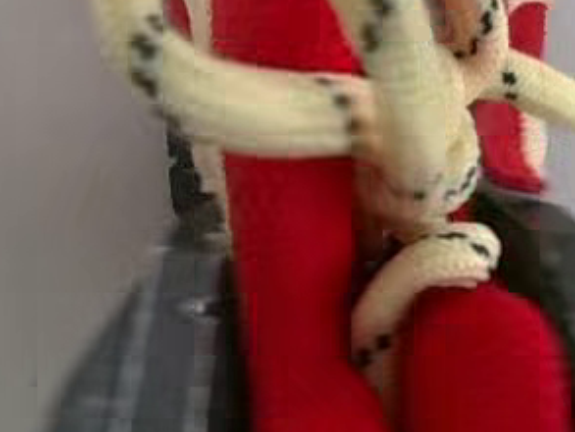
A string stretched from the surface at [364, 246] to the surface at [491, 220] would measure 0.015 m.
The surface at [285, 226] lies at roughly 0.066 m from the camera.
The surface at [464, 40] sits 0.072 m from the camera.
The vector from the surface at [464, 40] to the surface at [373, 124] has a length of 0.017 m.
In this image, the depth of the surface at [491, 220] is roughly 0.076 m.
The surface at [495, 407] has a depth from the camera of 0.061 m.
The surface at [285, 226] and the surface at [395, 150] are 0.011 m apart.
